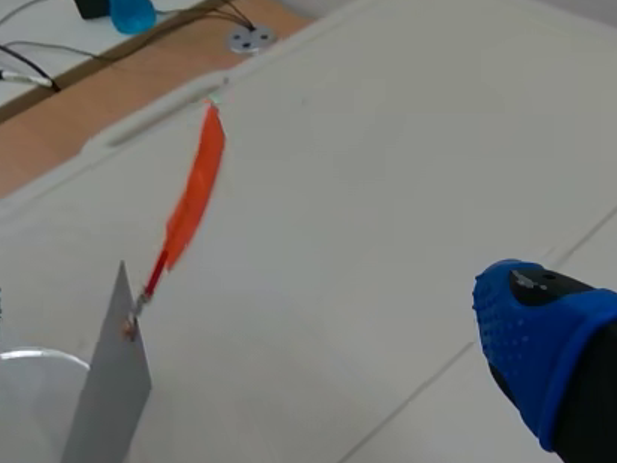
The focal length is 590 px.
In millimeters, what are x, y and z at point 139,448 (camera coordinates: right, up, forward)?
(-78, -100, 261)

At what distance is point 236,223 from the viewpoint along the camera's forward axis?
0.35m

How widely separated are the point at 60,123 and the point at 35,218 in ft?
1.57

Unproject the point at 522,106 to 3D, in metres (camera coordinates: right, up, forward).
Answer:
(0.139, 0.081, 0.389)

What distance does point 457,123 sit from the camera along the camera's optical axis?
1.263 feet

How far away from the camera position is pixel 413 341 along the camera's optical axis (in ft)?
0.94

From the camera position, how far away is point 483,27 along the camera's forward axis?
451 millimetres

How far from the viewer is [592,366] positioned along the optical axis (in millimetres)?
84

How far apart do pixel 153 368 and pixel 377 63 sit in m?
0.27

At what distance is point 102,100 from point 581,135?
64.8 cm

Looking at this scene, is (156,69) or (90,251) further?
(156,69)

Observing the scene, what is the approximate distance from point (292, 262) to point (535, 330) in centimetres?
23.4

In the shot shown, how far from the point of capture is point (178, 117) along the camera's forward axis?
41.4cm

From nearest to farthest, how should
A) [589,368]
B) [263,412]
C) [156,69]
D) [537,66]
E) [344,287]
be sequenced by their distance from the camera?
[589,368], [263,412], [344,287], [537,66], [156,69]

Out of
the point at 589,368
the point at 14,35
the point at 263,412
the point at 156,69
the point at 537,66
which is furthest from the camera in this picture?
the point at 14,35

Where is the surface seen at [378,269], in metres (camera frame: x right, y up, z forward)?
(0.037, -0.021, 0.316)

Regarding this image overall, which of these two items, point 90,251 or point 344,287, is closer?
point 344,287

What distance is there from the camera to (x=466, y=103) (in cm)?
39.7

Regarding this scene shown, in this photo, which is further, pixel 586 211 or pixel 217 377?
pixel 586 211

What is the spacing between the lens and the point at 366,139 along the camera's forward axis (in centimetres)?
38.4

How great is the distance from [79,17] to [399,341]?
879 millimetres

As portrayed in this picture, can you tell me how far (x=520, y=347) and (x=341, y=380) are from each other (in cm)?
18.5

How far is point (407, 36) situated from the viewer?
1.490 ft
